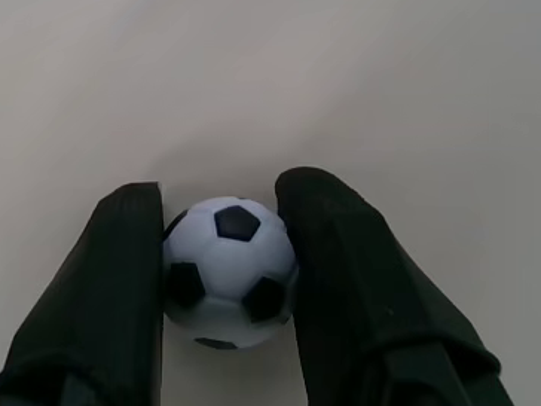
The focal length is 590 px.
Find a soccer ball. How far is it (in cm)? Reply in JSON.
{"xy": [228, 269], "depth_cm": 7.8}
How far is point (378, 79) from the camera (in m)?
0.11
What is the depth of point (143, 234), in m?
0.08
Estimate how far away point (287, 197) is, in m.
0.09
